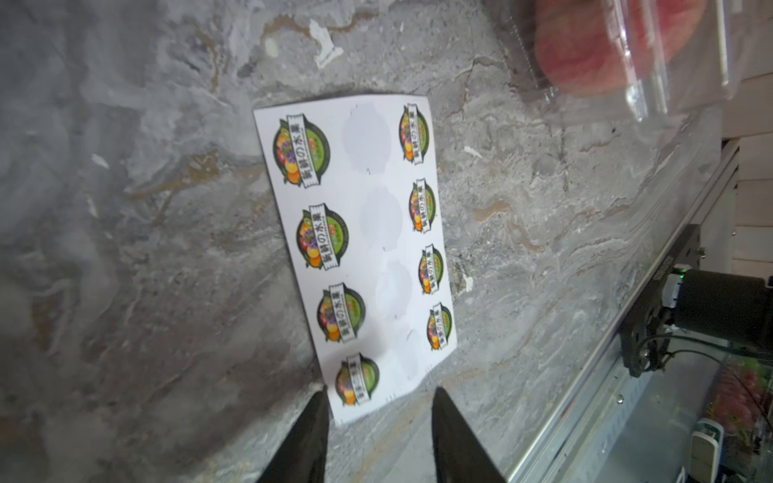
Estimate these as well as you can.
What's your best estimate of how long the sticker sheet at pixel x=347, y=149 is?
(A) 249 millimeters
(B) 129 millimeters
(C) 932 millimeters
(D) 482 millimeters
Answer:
B
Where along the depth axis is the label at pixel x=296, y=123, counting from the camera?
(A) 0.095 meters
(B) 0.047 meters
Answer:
A
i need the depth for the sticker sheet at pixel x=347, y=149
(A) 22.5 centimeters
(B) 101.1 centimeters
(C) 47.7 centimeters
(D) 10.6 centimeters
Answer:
D
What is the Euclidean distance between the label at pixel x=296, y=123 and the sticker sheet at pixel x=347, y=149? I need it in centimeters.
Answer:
2.0 centimeters
